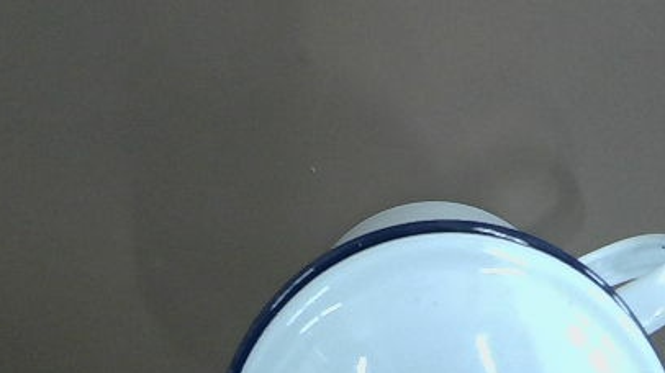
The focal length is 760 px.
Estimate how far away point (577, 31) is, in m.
0.28
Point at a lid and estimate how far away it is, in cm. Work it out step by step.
Position in the image: (428, 336)
Edge pixels: (238, 353), (654, 353)
Span in the image = 654 − 238 = 416 px
Physical span ≈ 9.8 cm
Depth = focal length × physical span / span in the image = 760 × 9.8 / 416 = 17.9 cm
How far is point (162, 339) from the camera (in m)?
0.28
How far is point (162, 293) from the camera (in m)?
0.28
